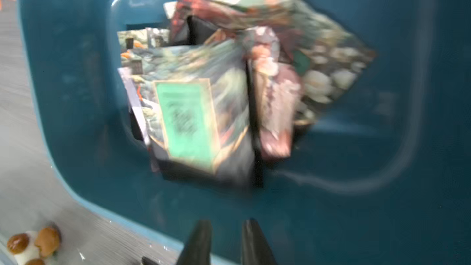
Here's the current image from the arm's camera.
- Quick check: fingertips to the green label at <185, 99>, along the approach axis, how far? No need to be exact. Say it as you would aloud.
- Four centimetres
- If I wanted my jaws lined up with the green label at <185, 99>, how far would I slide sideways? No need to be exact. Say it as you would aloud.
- Left by three centimetres
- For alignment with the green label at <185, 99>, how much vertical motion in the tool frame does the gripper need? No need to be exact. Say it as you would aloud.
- Up by four centimetres
